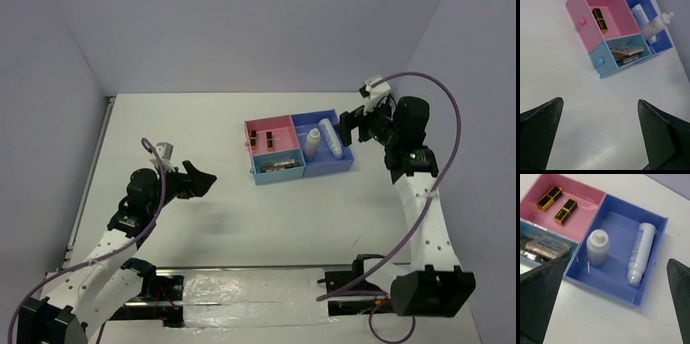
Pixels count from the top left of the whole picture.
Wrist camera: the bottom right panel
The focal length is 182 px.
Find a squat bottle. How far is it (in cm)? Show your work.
Location: (596, 247)
Endpoints: (586, 247), (608, 247)
Size in pixels = 608 - 586 = 22 px
True size ≈ 4.1 cm
Depth = focal length · true size / size in pixels = 182 · 4.1 / 22 = 33.9 cm
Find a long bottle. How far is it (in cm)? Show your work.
Location: (639, 250)
Endpoints: (632, 285), (648, 223)
Size in pixels = √((648 - 632)² + (285 - 223)²) = 64 px
True size ≈ 16.0 cm
Depth = focal length · true size / size in pixels = 182 · 16.0 / 64 = 45.5 cm
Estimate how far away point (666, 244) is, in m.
0.503
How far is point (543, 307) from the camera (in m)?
0.114
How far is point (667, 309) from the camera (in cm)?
43.8
